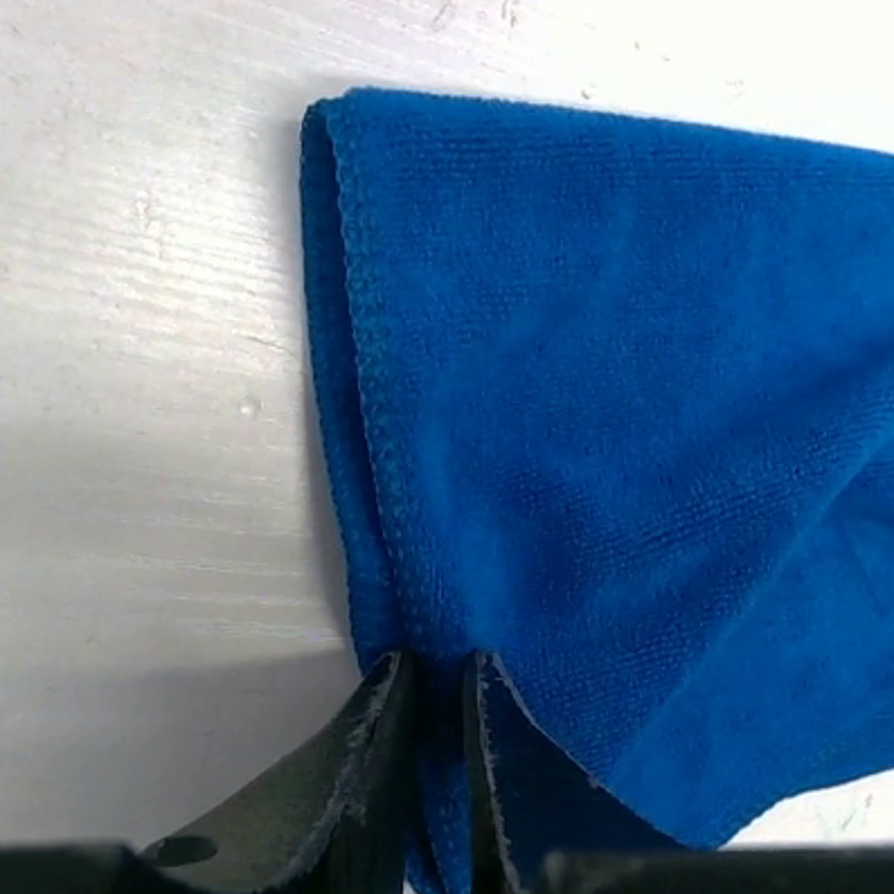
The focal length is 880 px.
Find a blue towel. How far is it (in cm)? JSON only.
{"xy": [787, 442], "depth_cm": 17.2}
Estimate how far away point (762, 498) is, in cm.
17.0
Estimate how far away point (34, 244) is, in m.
0.118
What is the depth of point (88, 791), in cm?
13.2
